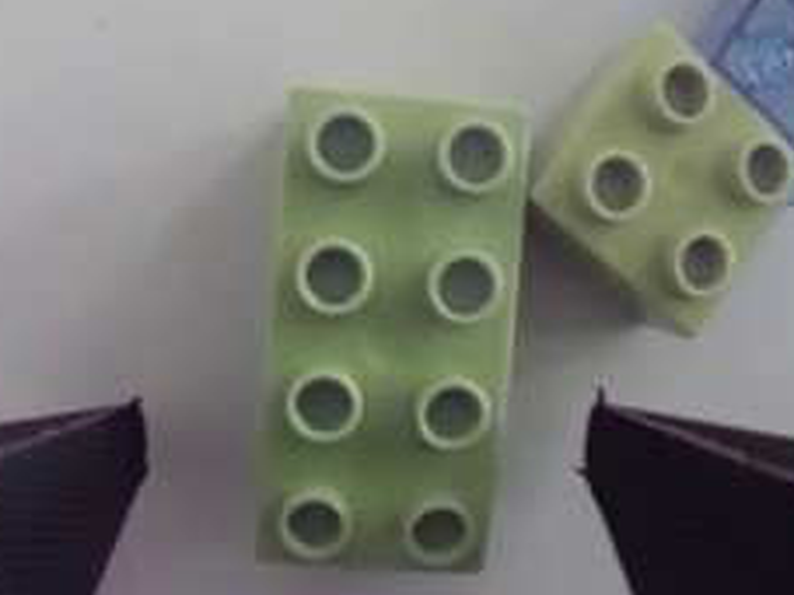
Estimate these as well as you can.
Query: If the large pale green eight-stud brick near <393, 330> got shoved away from the small pale green four-stud brick near <666, 176>, would it move to the right from the camera's view?
(1) yes
(2) no
Result: (2) no
Query: From the camera's view, which way should the large pale green eight-stud brick near <393, 330> not be slid if it is meant to get closer to the small pale green four-stud brick near <666, 176> sideways: right or left?
(1) left
(2) right
Result: (1) left
